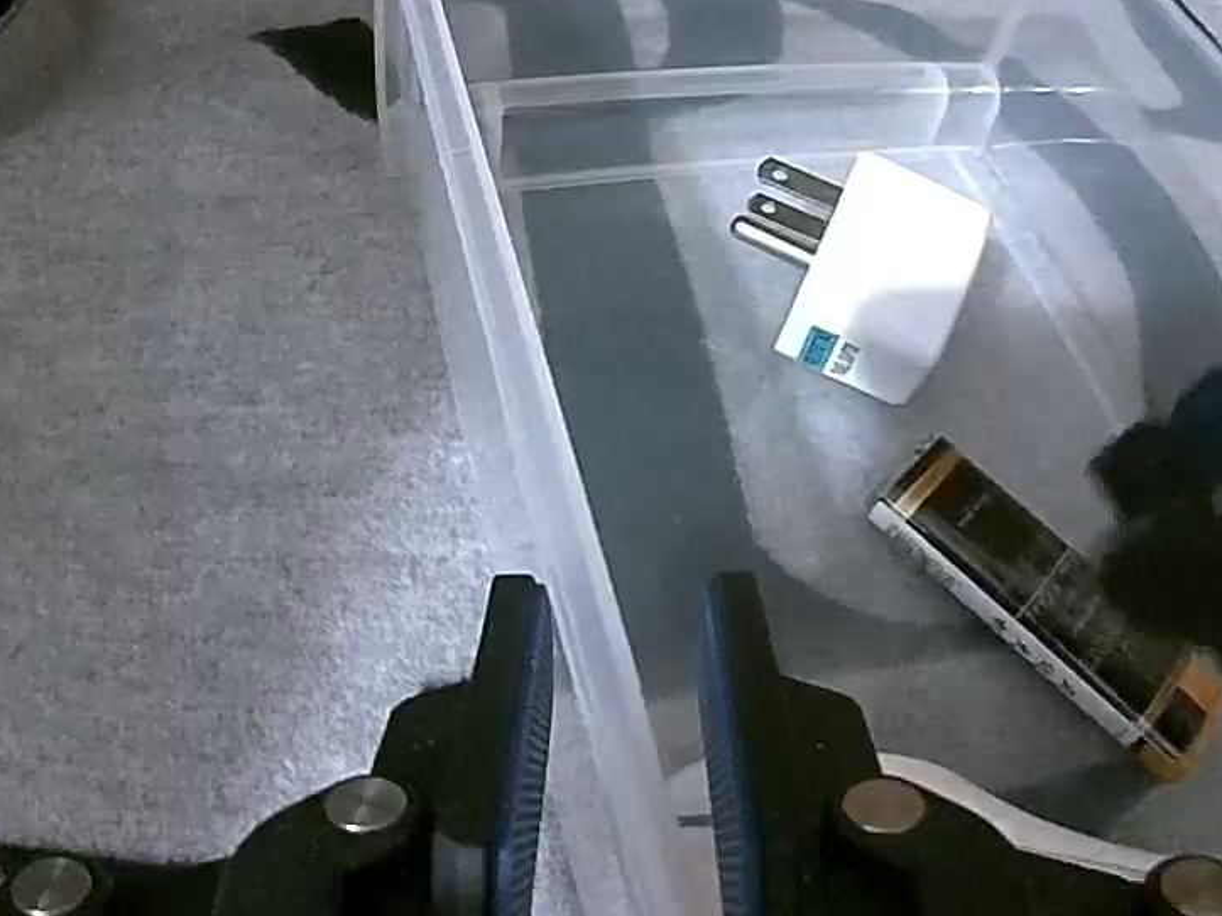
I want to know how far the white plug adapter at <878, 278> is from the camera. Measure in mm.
Depth: 182 mm.
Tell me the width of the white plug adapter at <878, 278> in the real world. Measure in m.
I'd say 0.028 m.
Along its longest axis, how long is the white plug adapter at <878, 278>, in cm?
around 4.2 cm
